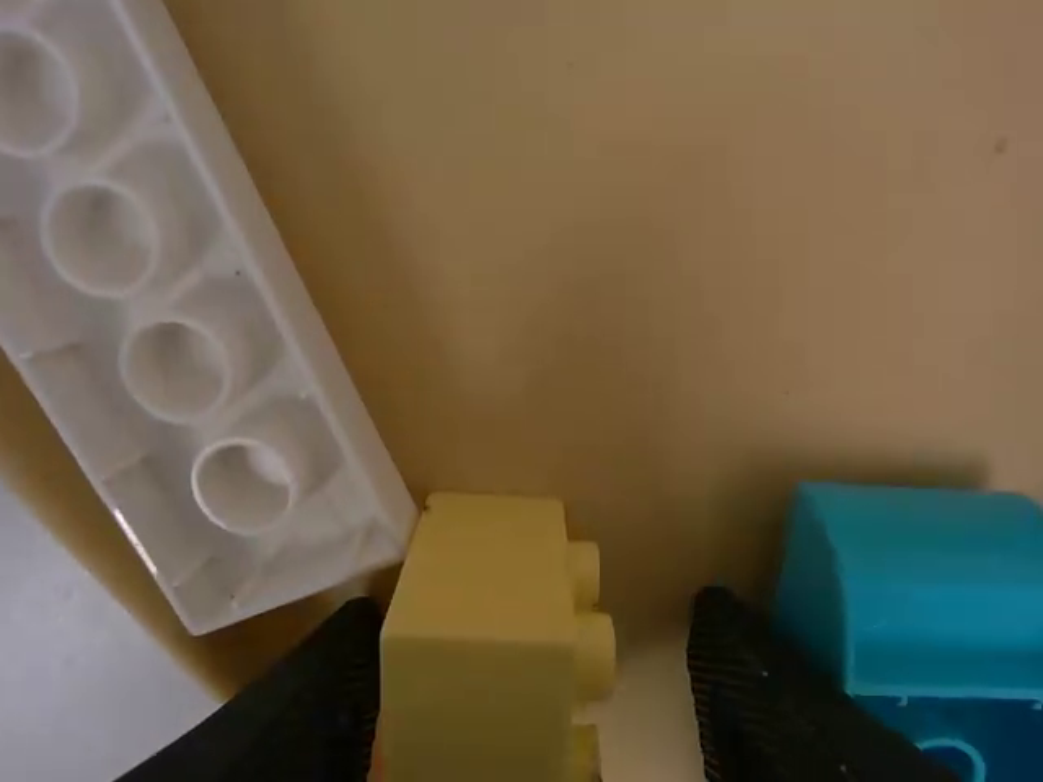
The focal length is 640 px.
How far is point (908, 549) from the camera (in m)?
0.077
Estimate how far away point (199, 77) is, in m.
0.077
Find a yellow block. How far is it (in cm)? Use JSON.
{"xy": [476, 637], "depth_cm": 6.1}
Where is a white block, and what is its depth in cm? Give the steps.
Position in the image: (176, 369)
Opposite edges: (20, 370), (279, 241)
Size in pixels = sqrt((279 - 20)**2 + (370 - 241)**2) = 289 px
Actual size ~ 3.3 cm
Depth = focal length * actual size / size in pixels = 640 * 3.3 / 289 = 7.3 cm
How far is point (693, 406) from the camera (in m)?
0.089
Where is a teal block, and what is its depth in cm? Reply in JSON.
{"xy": [929, 571], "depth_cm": 7.5}
